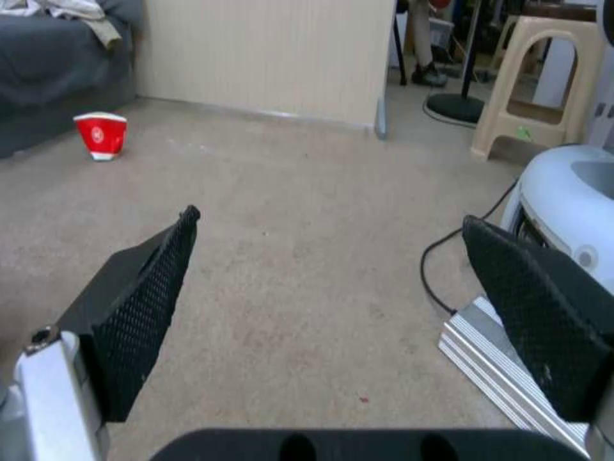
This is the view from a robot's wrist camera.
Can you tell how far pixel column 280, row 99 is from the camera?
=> about 1.49 m
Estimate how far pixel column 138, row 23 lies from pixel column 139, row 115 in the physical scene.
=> about 0.31 m
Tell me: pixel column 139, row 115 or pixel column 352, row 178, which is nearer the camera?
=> pixel column 352, row 178
